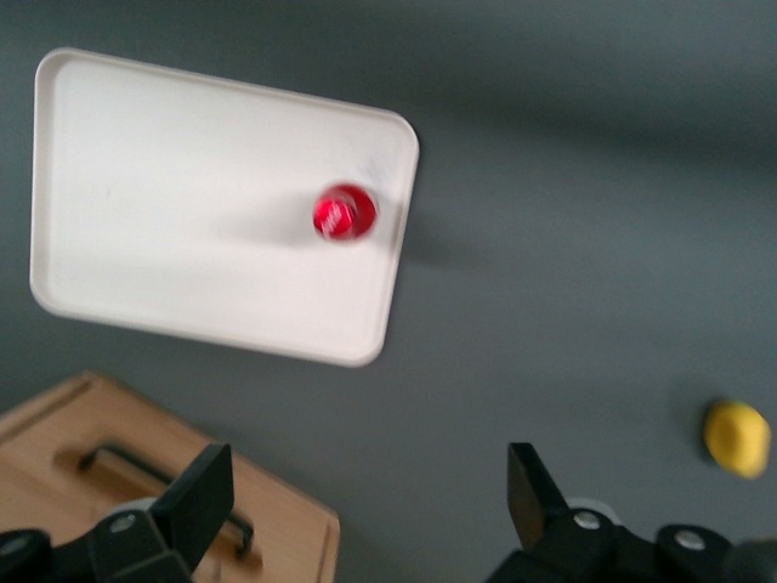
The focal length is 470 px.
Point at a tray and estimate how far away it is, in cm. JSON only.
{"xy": [179, 181], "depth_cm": 47.9}
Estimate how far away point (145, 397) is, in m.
0.53
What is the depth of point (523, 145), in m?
0.48
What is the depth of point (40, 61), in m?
0.45
